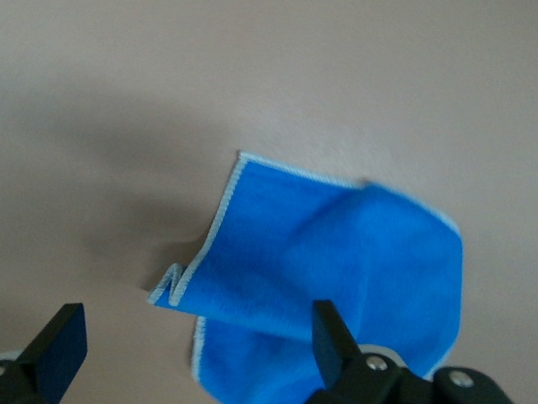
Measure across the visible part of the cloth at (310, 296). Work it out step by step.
True size ≈ 19.7 cm
Edges: (187, 267), (457, 331)
Apparent size = √((457 − 187)² + (331 − 267)²) = 277 px
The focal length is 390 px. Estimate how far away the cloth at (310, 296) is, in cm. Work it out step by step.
Distance from the camera = focal length × true size ÷ apparent size = 390 × 19.7 ÷ 277 = 27.7 cm
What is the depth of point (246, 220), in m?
0.277
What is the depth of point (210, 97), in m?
0.275
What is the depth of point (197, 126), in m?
0.276
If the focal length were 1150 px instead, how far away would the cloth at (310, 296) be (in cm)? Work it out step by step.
Distance from the camera = focal length × true size ÷ apparent size = 1150 × 19.7 ÷ 277 = 81.8 cm
